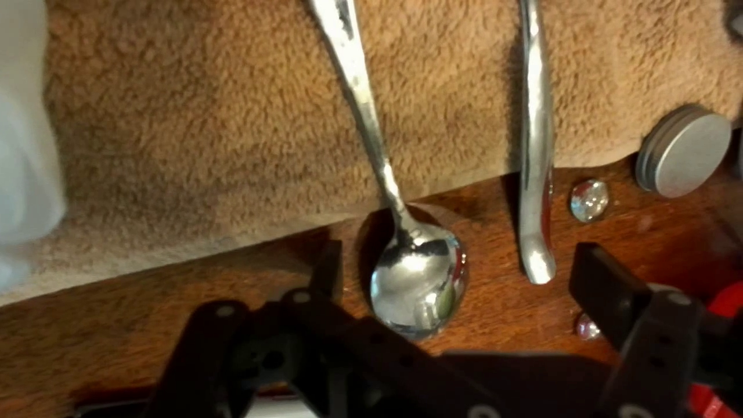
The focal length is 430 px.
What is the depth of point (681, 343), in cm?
9.0
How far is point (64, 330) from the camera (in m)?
0.140
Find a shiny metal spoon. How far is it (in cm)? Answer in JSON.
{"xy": [414, 284], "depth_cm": 17.3}
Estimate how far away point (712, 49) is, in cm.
18.1
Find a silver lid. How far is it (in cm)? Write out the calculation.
Pixel: (685, 152)
Edge pixels: (660, 194), (704, 107)
Apparent span = √((704 − 660)² + (194 − 107)²) = 97 px
Actual span ≈ 4.2 cm
Depth = focal length × actual span ÷ apparent span = 430 × 4.2 ÷ 97 = 18.6 cm
